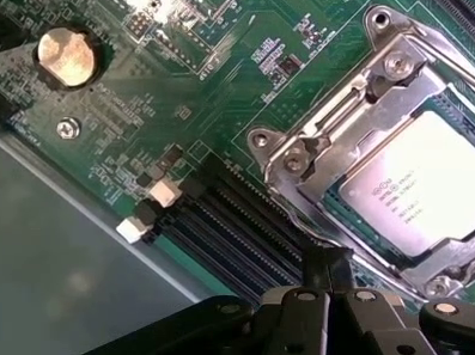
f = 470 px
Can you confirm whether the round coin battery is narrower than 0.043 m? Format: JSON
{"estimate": true}
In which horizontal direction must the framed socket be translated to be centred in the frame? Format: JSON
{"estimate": "left"}
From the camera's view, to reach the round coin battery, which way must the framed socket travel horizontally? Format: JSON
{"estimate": "left"}
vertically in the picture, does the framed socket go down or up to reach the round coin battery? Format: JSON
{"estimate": "up"}
